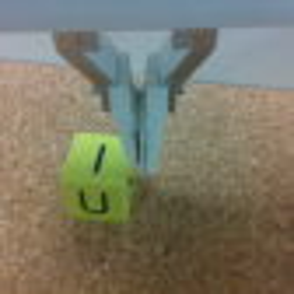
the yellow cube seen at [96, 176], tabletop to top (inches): 1.4
